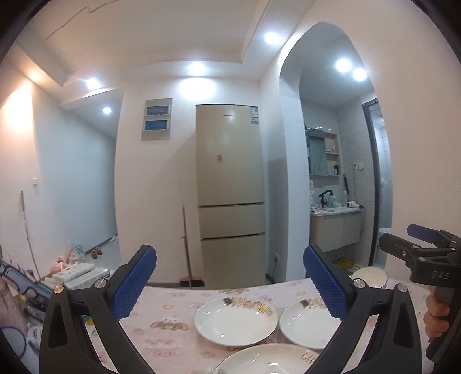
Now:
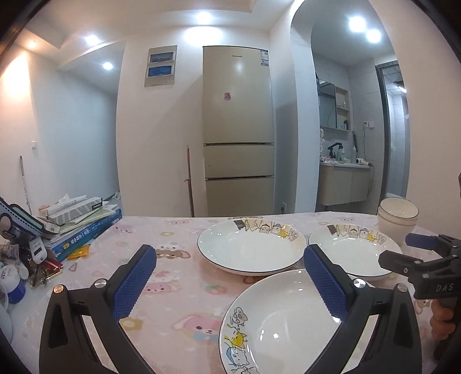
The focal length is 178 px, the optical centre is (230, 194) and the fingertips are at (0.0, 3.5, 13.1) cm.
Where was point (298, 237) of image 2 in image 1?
[273, 314]
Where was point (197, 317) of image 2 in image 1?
[195, 373]
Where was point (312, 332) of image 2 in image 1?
out of view
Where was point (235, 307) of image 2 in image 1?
[219, 368]
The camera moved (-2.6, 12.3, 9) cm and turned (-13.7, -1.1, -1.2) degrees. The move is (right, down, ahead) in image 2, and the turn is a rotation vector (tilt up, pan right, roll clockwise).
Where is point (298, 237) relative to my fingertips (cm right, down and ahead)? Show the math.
In image 1: (273, 314)
Lens distortion: too large to triangulate
Estimated depth ≈ 32.8 cm
Right of the camera ≈ 13.5 cm
Down from the camera ≈ 8.7 cm
Offset = (right, down, depth) - fingertips = (13.5, 8.7, 32.8) - (0.0, 3.5, 13.1) = (13.5, 5.2, 19.7) cm
If I closed now, would that point be between the fingertips? no
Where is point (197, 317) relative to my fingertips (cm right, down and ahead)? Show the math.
In image 1: (195, 373)
Lens distortion: too large to triangulate
Estimated depth ≈ 17.8 cm
Right of the camera ≈ -4.0 cm
Down from the camera ≈ 15.3 cm
Offset = (right, down, depth) - fingertips = (-4.0, 15.3, 17.8) - (0.0, 3.5, 13.1) = (-4.0, 11.8, 4.7) cm
If I closed now, would that point be between the fingertips? no
